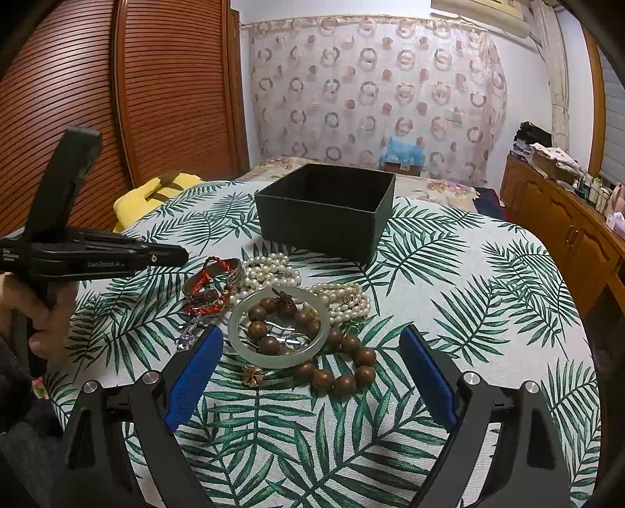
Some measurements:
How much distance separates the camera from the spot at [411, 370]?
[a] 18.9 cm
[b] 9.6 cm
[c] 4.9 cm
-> [b] 9.6 cm
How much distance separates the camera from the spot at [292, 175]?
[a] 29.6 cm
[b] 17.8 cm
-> [a] 29.6 cm
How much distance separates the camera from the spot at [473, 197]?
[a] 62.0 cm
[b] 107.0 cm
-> [b] 107.0 cm
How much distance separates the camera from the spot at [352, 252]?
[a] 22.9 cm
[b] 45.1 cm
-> [a] 22.9 cm
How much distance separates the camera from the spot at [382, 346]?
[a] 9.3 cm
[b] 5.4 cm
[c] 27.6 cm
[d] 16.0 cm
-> [d] 16.0 cm
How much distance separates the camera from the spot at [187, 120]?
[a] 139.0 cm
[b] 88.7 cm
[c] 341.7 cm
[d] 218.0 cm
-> [b] 88.7 cm
